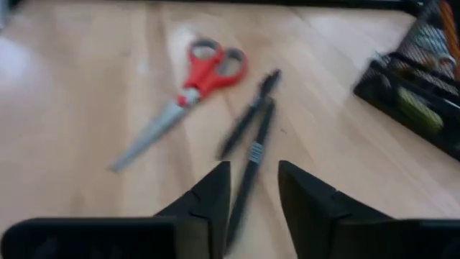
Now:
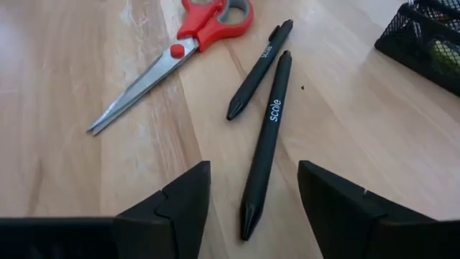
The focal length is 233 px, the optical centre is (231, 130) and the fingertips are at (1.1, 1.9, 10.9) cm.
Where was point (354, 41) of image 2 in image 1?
[334, 85]
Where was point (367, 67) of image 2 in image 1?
[343, 110]
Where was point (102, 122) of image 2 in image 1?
[122, 162]
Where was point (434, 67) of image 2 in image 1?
[403, 112]
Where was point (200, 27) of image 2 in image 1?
[201, 79]
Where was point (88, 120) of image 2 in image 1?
[112, 160]
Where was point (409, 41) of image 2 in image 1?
[380, 90]
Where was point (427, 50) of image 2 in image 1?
[395, 98]
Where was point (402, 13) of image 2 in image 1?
[373, 68]
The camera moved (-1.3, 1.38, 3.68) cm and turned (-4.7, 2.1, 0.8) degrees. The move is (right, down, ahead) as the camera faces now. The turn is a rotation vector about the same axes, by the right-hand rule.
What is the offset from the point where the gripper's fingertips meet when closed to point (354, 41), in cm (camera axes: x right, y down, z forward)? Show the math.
Same point in image 1: (334, 85)
Lens distortion: small
With the camera's turn undone = (334, 85) rotated by (4.7, -2.1, -0.8) degrees = (325, 64)
Disparity in x = 325 - 354 = -29 px
Pixels from centre = 325 - 231 = 94 px
Depth = (focal length * move right - pixels from centre * move ahead) / disparity = (233 * (-1.3) - 94 * 3.68) / (-29) = (-302.9 - 345.92) / (-29) = -648.82 / (-29) = 22.4 cm
Right of the camera: about 12.0 cm
Down from the camera: about -8.7 cm
From the fingertips = (right, down, depth) - fingertips = (12.0, -8.7, 22.4) - (1.1, 1.9, 10.9) = (10.9, -10.6, 11.5) cm
Between the fingers? no
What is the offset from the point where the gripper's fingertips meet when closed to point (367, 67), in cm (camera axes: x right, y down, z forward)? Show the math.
Same point in image 1: (343, 110)
Lens distortion: small
With the camera's turn undone = (343, 110) rotated by (4.7, -2.1, -0.8) degrees = (333, 90)
Disparity in x = 333 - 367 = -34 px
Pixels from centre = 333 - 231 = 102 px
Depth = (focal length * move right - pixels from centre * move ahead) / disparity = (233 * (-1.3) - 102 * 3.68) / (-34) = (-302.9 - 375.36) / (-34) = -678.26 / (-34) = 19.9 cm
Right of the camera: about 11.8 cm
Down from the camera: about -5.5 cm
From the fingertips = (right, down, depth) - fingertips = (11.8, -5.5, 19.9) - (1.1, 1.9, 10.9) = (10.7, -7.4, 9.0) cm
Between the fingers? no
